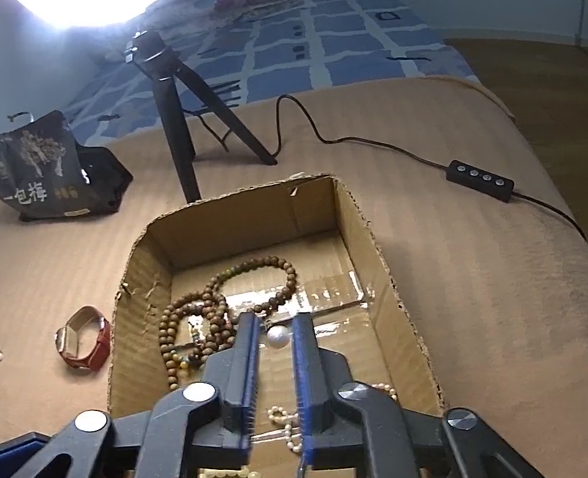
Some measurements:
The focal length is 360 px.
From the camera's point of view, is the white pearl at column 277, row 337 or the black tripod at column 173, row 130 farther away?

the black tripod

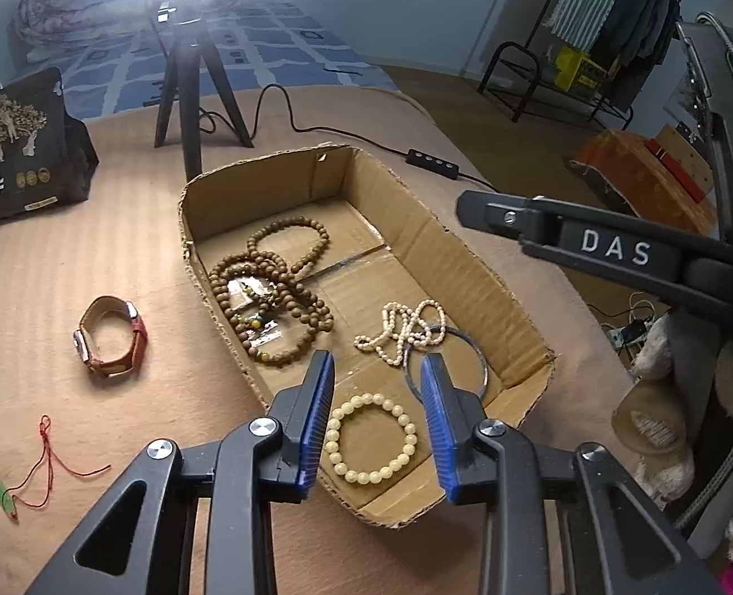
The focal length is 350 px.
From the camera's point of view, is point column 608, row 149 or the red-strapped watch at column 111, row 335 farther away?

point column 608, row 149

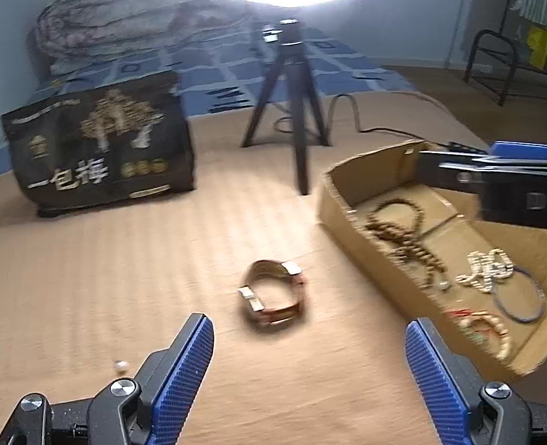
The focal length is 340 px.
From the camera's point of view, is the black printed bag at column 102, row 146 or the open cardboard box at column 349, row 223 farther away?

the black printed bag

